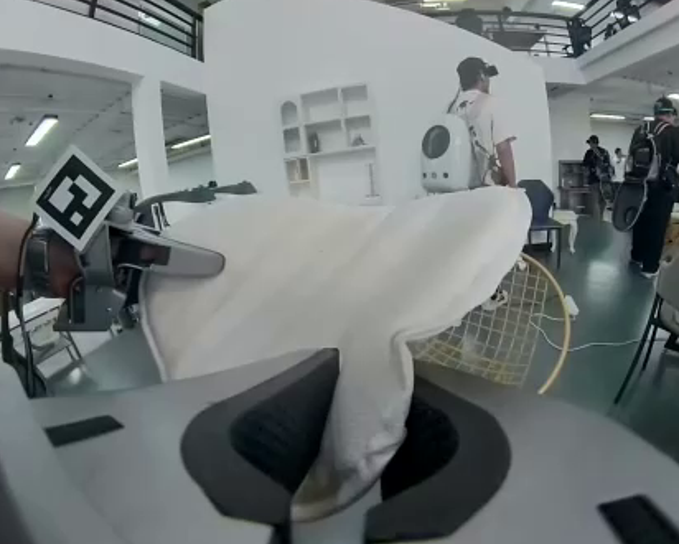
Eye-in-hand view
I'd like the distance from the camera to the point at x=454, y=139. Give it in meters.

1.045

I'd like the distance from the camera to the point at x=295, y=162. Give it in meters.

2.417

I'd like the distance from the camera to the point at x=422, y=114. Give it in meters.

2.054

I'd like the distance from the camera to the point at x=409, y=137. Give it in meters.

2.174

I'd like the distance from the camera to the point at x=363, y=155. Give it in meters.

2.365

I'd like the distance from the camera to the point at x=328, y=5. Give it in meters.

1.760

